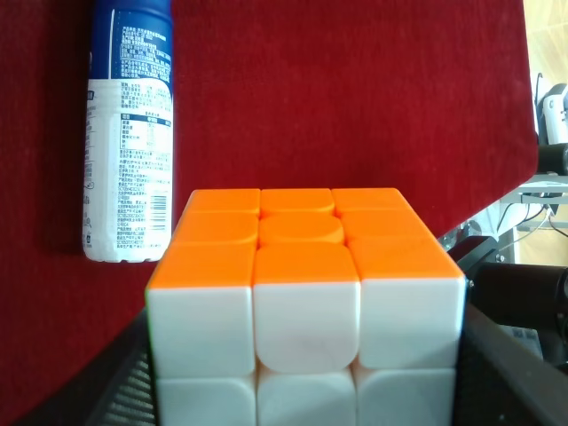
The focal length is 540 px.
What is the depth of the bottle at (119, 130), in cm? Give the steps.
Actual span ≈ 4.8 cm
Opposite edges: (86, 130), (173, 131)
Span in pixels = √((173 - 86)² + (131 - 130)²) = 87 px
Depth = focal length · actual span / span in pixels = 540 · 4.8 / 87 = 29.8 cm
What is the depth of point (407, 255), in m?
0.097
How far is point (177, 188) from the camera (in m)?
0.382
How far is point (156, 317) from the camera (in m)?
0.088
